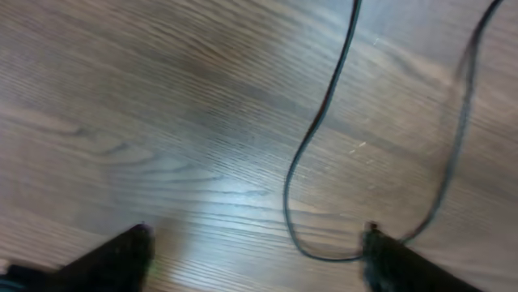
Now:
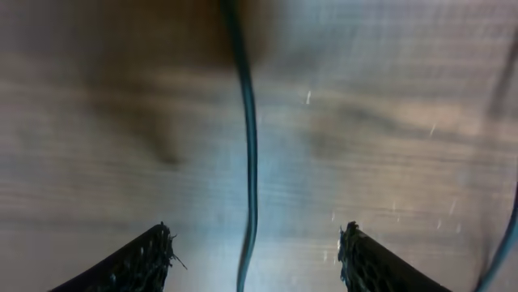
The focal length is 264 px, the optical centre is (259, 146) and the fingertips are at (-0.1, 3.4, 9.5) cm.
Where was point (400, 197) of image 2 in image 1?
[403, 118]
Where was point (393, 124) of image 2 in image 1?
[410, 68]
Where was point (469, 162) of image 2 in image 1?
[442, 103]
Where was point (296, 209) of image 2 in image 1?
[349, 110]
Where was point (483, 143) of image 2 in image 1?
[450, 93]
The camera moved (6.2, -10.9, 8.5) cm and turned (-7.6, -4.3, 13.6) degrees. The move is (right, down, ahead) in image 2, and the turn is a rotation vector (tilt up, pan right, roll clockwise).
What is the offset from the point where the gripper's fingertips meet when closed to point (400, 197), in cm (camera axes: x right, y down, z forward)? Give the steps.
Same point in image 1: (403, 118)
Lens distortion: small
With the camera's turn undone = (403, 118) rotated by (7.6, 4.3, -13.6) degrees = (419, 41)
Parallax in y = 41 - 197 = -156 px
Pixels from centre = 41 - 146 = -105 px
Depth = (focal length * move down - pixels from centre * move ahead) / parallax = (264 * (-10.9) - (-105) * 8.5) / (-156) = (-2877.6 - (-892.5)) / (-156) = -1985.1 / (-156) = 12.7 cm
Right of the camera = (x - centre x) * depth / focal length = (400 - 259) * 12.7 / 264 = 6.8 cm
Down from the camera = (y - centre y) * depth / focal length = (197 - 146) * 12.7 / 264 = 2.5 cm
Offset = (right, down, depth) - fingertips = (6.8, 2.5, 12.7) - (-0.1, 3.4, 9.5) = (6.9, -0.9, 3.2) cm
Between the fingers? no
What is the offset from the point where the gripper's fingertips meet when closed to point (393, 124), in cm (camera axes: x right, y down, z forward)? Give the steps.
Same point in image 1: (410, 68)
Lens distortion: small
With the camera's turn undone = (410, 68) rotated by (7.6, 4.3, -13.6) degrees = (418, -17)
Parallax in y = -17 - 124 = -141 px
Pixels from centre = -17 - 146 = -163 px
Depth = (focal length * move down - pixels from centre * move ahead) / parallax = (264 * (-10.9) - (-163) * 8.5) / (-141) = (-2877.6 - (-1385.5)) / (-141) = -1492.1 / (-141) = 10.6 cm
Right of the camera = (x - centre x) * depth / focal length = (393 - 259) * 10.6 / 264 = 5.4 cm
Down from the camera = (y - centre y) * depth / focal length = (124 - 146) * 10.6 / 264 = -0.9 cm
Offset = (right, down, depth) - fingertips = (5.4, -0.9, 10.6) - (-0.1, 3.4, 9.5) = (5.5, -4.3, 1.1) cm
Between the fingers? no
